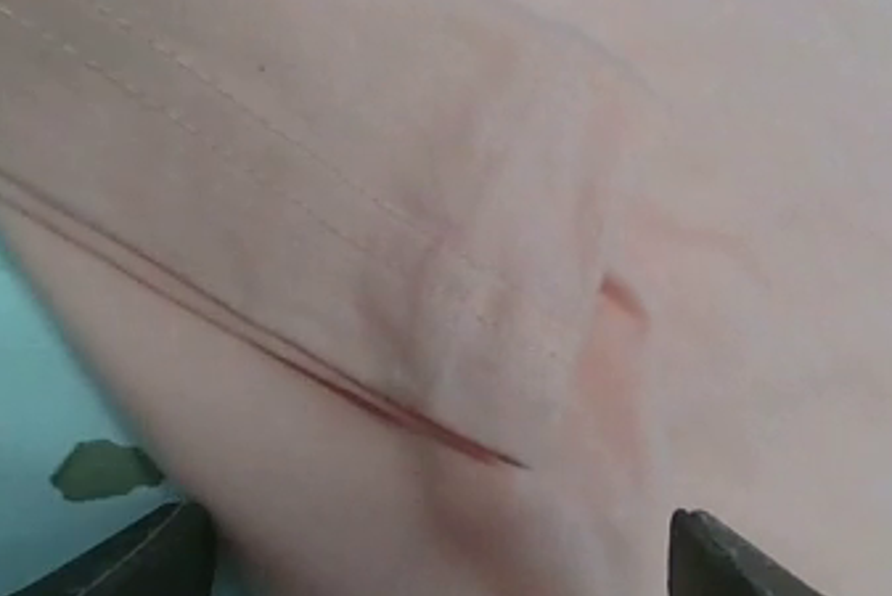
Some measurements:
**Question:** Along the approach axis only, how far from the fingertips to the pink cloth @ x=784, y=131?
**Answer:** 0.09 m along the approach axis.

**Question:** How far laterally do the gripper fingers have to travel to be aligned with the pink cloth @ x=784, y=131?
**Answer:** It's 0.07 m to the right.

